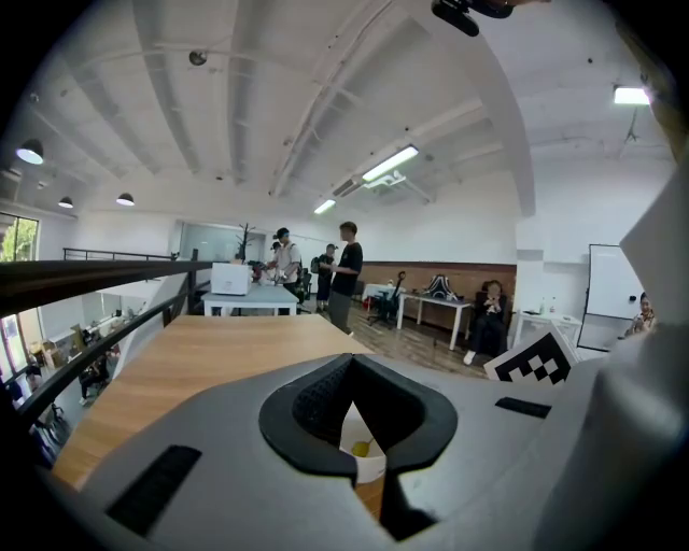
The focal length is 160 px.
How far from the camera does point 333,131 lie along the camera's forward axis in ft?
7.577

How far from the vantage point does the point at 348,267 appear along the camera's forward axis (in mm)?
1983

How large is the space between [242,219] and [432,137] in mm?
5540

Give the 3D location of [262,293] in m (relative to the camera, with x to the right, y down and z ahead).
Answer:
(-0.850, 0.198, 1.531)

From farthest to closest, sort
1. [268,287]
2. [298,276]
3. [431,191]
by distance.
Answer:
[431,191], [298,276], [268,287]

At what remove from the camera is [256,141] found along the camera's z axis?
2.607 meters

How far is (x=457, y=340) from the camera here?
2488mm

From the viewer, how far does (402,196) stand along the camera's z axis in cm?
392.3

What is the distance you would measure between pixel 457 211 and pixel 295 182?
416.4 centimetres

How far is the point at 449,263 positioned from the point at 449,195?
144.1 cm

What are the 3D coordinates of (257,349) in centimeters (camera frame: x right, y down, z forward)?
(-33.2, 28.5, 53.5)

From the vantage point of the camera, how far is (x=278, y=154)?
10.022 ft

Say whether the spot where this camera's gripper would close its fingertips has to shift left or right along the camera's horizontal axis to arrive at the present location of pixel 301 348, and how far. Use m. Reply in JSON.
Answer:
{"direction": "left", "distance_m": 0.185}

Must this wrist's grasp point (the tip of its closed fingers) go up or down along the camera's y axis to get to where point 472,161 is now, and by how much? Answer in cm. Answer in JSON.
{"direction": "up", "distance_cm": 204.8}

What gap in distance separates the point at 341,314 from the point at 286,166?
11.494ft

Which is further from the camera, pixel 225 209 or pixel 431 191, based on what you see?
pixel 225 209

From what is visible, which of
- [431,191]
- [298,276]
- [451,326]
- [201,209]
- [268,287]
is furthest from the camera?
[201,209]

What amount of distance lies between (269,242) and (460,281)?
18.495 feet

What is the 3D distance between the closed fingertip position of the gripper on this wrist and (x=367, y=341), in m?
2.521

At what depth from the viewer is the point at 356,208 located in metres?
5.173

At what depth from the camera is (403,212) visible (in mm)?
3906

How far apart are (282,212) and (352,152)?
343.0cm

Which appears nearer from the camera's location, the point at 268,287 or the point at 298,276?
the point at 268,287

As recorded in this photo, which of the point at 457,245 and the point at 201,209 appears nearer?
the point at 457,245

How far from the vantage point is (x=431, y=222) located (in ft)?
10.765

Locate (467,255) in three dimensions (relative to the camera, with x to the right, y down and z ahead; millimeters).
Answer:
(2279, -341, 2631)

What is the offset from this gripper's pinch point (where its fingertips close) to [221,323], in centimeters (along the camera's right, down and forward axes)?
(-62.8, 19.4, 56.2)
